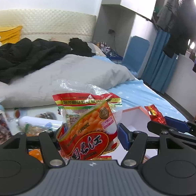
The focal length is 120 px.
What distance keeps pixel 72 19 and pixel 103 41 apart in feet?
2.33

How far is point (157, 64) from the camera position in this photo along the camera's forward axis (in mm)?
2192

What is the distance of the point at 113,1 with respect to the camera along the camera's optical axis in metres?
1.38

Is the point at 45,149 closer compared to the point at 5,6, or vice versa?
the point at 45,149

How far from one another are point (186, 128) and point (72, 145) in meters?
0.17

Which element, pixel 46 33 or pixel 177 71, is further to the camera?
pixel 177 71

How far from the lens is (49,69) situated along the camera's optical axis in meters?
0.68

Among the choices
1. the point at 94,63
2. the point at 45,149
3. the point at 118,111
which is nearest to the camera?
the point at 45,149

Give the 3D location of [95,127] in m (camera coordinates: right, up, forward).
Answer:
(-0.002, -0.029, 0.123)

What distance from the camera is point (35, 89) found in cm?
53.3

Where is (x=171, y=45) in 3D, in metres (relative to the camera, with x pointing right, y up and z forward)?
(0.883, 0.618, 1.211)

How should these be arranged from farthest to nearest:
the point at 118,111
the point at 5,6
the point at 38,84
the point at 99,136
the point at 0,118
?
the point at 5,6
the point at 38,84
the point at 0,118
the point at 118,111
the point at 99,136

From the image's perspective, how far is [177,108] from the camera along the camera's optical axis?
1977 mm

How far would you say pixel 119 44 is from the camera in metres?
1.96

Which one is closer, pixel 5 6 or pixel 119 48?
pixel 5 6

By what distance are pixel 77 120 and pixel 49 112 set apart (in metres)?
0.46

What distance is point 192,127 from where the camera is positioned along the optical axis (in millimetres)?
155

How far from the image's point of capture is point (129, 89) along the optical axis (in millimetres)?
901

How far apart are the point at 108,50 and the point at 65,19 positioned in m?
0.89

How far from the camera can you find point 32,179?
0.04 metres

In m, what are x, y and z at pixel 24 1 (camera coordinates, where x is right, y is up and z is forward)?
(-1.004, 1.337, 1.089)

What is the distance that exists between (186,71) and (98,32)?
5.561 feet

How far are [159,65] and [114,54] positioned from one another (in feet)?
3.06
